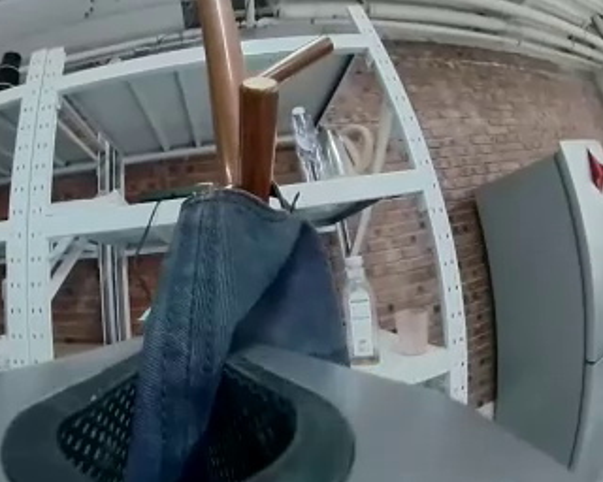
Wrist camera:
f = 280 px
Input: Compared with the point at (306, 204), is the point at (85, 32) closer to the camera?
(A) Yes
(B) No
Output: B
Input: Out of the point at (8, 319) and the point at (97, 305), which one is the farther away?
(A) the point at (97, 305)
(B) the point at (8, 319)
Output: A
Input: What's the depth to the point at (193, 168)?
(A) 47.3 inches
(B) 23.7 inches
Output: A
